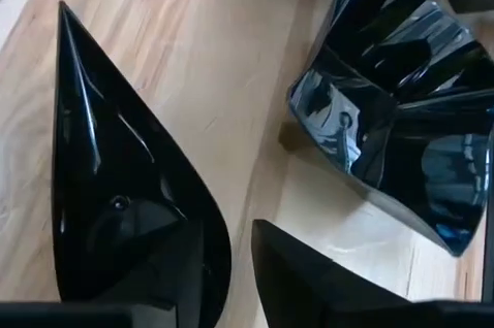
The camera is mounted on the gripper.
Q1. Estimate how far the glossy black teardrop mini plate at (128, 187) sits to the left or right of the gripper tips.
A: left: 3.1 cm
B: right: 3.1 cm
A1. A

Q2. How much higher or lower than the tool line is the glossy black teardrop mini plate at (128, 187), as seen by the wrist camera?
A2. up: 1.9 cm

